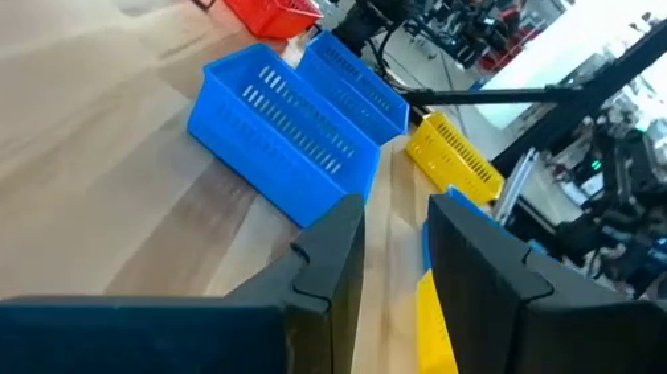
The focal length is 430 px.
The forward offset of the blue basket at (368, 111) from the gripper's fingertips along the gripper's pointing direction is 38.9 cm.
